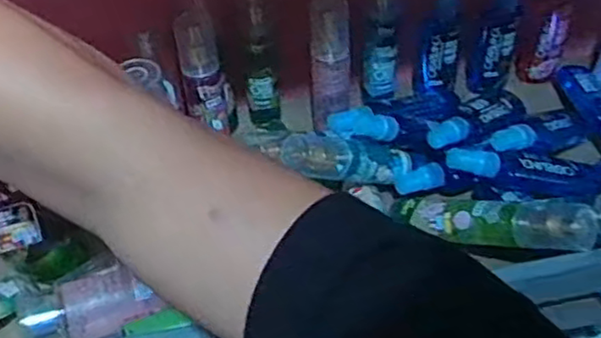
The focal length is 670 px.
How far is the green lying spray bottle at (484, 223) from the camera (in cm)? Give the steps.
Opposite edges: (395, 215), (600, 225)
Real size ≈ 16.5 cm
Apparent size = √((600 − 395)² + (225 − 215)²) = 205 px
Distance from the camera = focal length × real size ÷ apparent size = 670 × 16.5 ÷ 205 = 53.9 cm
